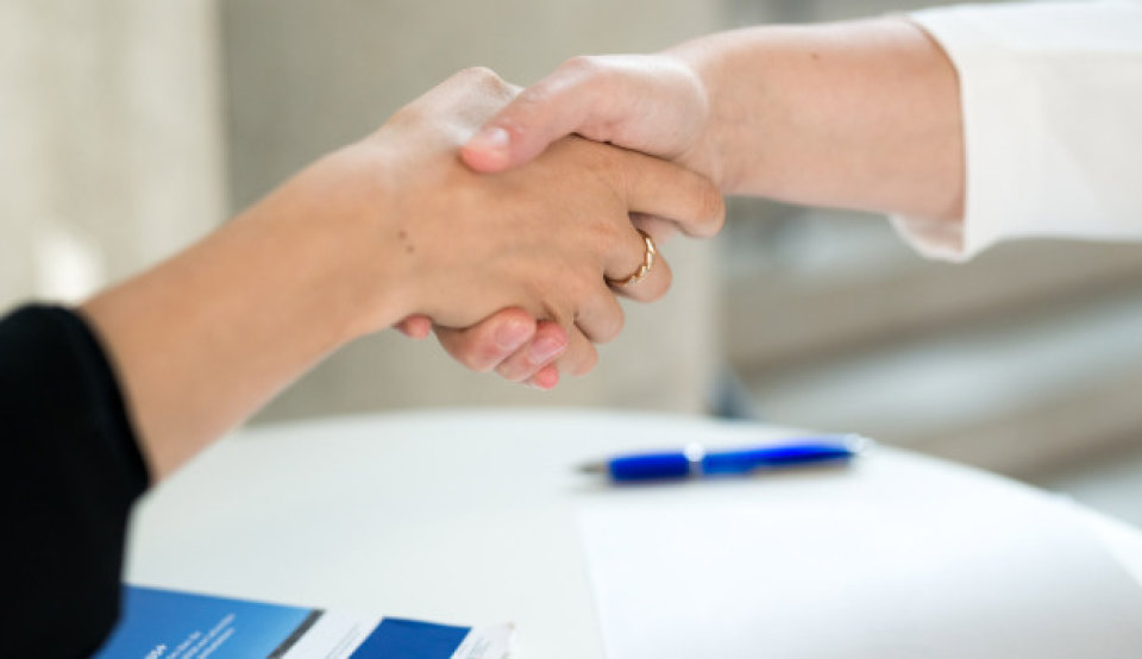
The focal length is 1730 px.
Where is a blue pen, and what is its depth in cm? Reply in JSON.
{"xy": [728, 458], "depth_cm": 78.0}
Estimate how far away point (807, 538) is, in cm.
71.3
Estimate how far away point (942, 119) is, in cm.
80.3
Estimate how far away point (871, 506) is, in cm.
74.4
